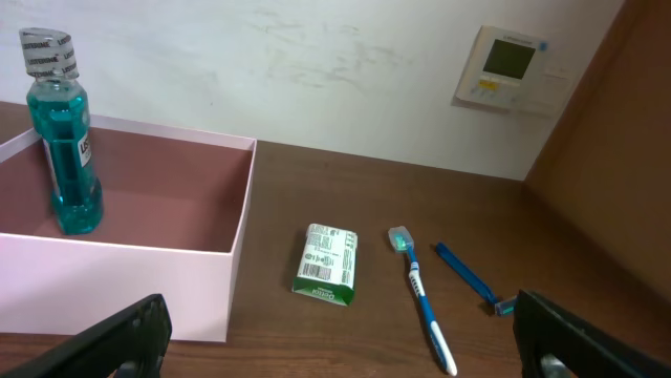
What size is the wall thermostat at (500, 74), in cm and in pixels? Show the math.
True size ~ 12.5 cm
Opposite edges: (493, 105), (512, 31)
Apparent size = sqrt((512 - 493)**2 + (105 - 31)**2) = 76 px
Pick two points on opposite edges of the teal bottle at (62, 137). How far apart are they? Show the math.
True size ~ 17.9 cm
Opposite edges: (46, 30), (78, 233)
Apparent size = sqrt((78 - 46)**2 + (233 - 30)**2) = 206 px
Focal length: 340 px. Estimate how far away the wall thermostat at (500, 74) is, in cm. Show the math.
Depth = focal length * true size / apparent size = 340 * 12.5 / 76 = 55.9 cm
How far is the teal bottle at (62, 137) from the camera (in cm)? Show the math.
Depth = focal length * true size / apparent size = 340 * 17.9 / 206 = 29.5 cm
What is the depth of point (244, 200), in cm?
28.7
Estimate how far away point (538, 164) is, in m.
0.70
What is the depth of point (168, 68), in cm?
53.8
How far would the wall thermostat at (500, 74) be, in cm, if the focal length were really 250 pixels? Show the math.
Depth = focal length * true size / apparent size = 250 * 12.5 / 76 = 41.1 cm
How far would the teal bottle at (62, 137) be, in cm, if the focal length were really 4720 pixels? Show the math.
Depth = focal length * true size / apparent size = 4720 * 17.9 / 206 = 410.1 cm
